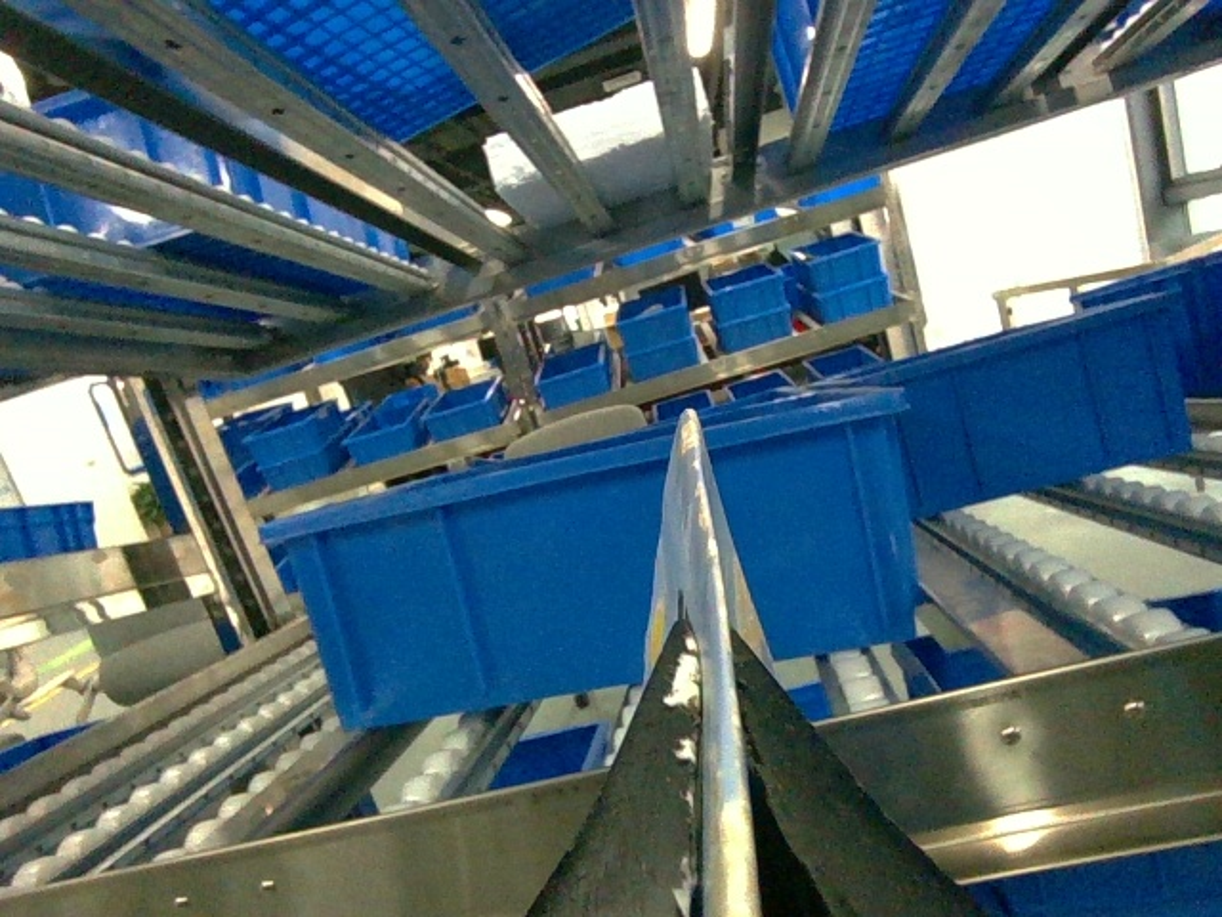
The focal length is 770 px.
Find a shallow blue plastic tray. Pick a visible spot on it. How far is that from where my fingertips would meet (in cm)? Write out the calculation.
Where the fingertips would meet: at (694, 647), depth ≈ 10.0 cm
Shallow blue plastic tray: at (1054, 402), depth ≈ 78.4 cm
Ahead = object depth - fingertip depth = 78.4 - 10.0 = 68.4 cm
Right of the fingertips ≈ 43.0 cm
Down from the fingertips ≈ -9.6 cm
Straight-line distance = √(ahead² + right² + down²) = √(68.4² + 43.0² + (-9.6)²) = 81.4 cm
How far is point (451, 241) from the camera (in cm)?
107.1
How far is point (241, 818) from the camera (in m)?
0.519
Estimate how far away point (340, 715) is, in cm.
60.4
